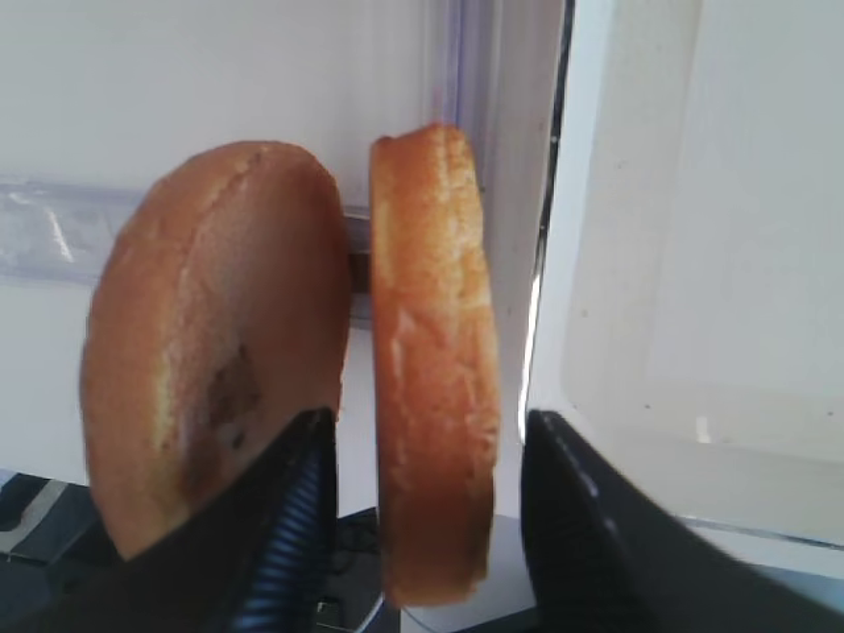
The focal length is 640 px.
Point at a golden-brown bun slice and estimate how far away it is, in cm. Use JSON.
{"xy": [431, 306], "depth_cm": 9.4}
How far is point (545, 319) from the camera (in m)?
0.19
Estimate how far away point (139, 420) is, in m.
0.10
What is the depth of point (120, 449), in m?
0.11
